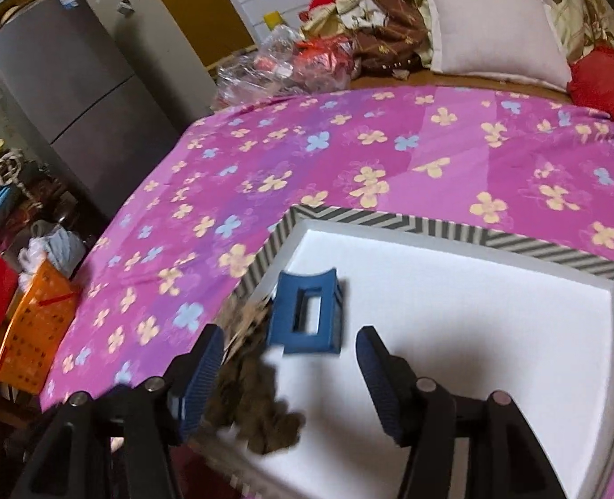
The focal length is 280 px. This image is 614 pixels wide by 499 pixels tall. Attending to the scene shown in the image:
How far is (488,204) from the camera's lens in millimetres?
227

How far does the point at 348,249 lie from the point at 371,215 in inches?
1.65

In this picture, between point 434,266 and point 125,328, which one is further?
point 125,328

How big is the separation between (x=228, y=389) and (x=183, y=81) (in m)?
1.622

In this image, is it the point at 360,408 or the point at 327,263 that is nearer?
the point at 360,408

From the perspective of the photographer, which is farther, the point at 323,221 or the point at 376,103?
the point at 376,103

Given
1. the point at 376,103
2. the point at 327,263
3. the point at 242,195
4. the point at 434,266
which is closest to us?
the point at 434,266

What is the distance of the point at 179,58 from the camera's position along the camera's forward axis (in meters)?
1.098

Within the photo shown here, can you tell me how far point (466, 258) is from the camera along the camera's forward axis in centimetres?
20.0

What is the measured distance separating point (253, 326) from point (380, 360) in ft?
0.386

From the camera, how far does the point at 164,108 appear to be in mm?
1319

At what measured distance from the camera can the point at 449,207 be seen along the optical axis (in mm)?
239

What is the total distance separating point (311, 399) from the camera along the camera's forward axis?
17.9 cm

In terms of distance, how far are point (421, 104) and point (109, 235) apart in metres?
0.703

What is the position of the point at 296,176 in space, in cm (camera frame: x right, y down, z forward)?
(-1.4, -10.0, 36.6)

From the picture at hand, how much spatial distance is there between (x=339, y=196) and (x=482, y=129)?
0.227 meters

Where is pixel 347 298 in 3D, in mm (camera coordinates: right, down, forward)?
(33, 40, 221)

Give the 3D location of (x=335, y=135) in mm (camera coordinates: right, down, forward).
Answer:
(47, -179, 403)

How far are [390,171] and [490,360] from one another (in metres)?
0.232

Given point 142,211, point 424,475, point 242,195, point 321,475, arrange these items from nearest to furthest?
1. point 424,475
2. point 321,475
3. point 242,195
4. point 142,211

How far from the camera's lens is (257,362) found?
0.189 meters

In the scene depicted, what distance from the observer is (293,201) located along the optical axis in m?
0.332

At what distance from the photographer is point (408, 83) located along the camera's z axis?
0.549 meters
